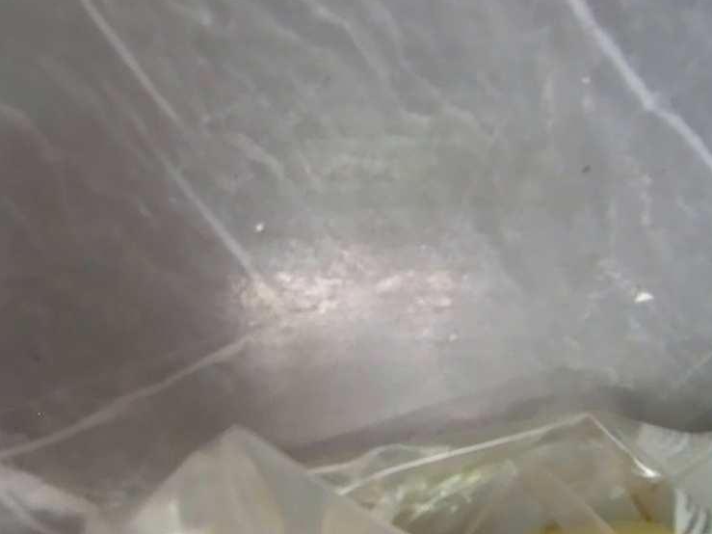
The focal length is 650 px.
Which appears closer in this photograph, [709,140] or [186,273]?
[186,273]

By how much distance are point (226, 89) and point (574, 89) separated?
0.052 metres

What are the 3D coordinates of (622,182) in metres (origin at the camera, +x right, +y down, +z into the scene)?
(0.042, -0.013, 0.110)

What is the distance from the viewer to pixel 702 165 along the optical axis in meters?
0.114

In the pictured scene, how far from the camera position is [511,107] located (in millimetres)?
98

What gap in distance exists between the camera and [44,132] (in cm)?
7.7

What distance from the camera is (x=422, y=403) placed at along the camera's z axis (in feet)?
0.386

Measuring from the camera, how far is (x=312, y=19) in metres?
0.083

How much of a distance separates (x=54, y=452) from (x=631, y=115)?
102 mm

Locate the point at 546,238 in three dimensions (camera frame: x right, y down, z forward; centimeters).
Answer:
(3.0, -0.5, 11.0)

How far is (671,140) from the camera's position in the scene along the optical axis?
11.0cm

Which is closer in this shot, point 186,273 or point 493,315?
point 186,273

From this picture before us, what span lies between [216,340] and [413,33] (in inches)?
2.00

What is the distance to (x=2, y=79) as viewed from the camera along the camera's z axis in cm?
7.3

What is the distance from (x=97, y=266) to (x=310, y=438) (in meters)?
0.047

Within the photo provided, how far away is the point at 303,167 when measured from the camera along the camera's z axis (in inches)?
3.58

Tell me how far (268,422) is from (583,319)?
0.192ft

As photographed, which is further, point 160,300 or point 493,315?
point 493,315

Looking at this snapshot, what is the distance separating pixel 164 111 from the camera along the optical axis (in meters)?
0.081

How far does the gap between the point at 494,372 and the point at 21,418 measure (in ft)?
0.261

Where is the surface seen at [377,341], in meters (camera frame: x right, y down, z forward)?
(0.003, 0.011, 0.108)
